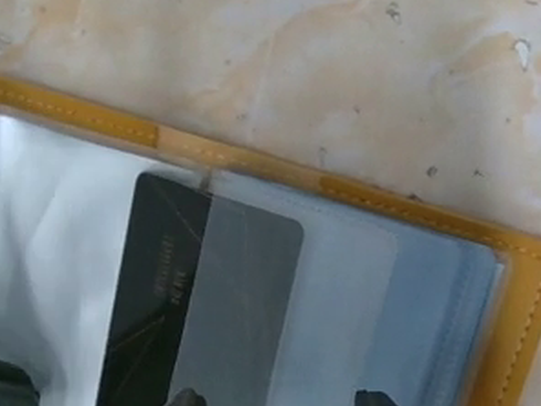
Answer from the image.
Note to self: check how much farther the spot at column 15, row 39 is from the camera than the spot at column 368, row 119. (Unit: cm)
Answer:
3.2 centimetres
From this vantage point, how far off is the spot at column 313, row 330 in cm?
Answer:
17.5 centimetres
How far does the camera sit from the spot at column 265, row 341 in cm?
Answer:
17.8 centimetres
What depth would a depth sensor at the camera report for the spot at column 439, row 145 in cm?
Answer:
18.0 centimetres
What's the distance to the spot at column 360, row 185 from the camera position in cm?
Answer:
18.6 centimetres
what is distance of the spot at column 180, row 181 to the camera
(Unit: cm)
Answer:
19.2 centimetres
